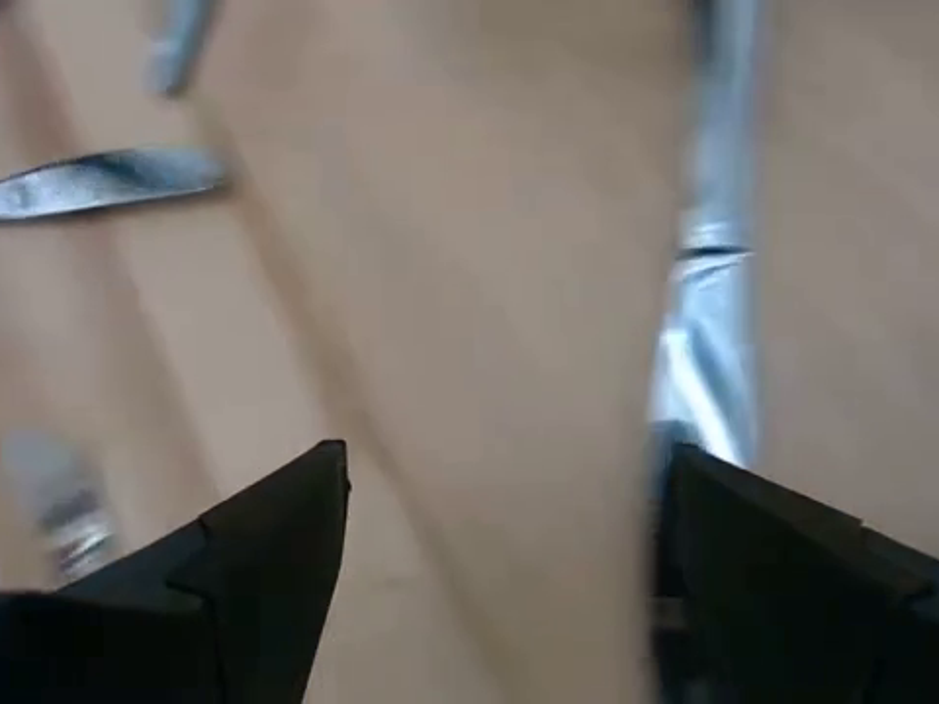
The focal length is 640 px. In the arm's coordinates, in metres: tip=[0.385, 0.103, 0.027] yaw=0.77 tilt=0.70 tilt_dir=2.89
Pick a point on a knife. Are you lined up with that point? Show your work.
Knife: pixel (707, 311)
Spot straight below the gripper: (559, 470)
Error right in the image ≈ 0.033 m
Error up in the image ≈ 0.032 m
Image right, in the arm's axes = (cos(yaw), sin(yaw)) = (cos(0.77), sin(0.77)) = (0.718, 0.696)
Image up, in the arm's axes = (-sin(yaw), cos(yaw)) = (-0.696, 0.718)
Move = error right · image right + error up · image up = 0.033 · (0.718, 0.696) + 0.032 · (-0.696, 0.718) = (0.001, 0.046) m
Goal = tip + move = (0.385, 0.103) + (0.001, 0.046) = (0.386, 0.149) m
Distance to move = √(0.001² + 0.046²) = 0.046 m
Lined up (within 0.02 m)? 0.046 ≥ 0.02, so no
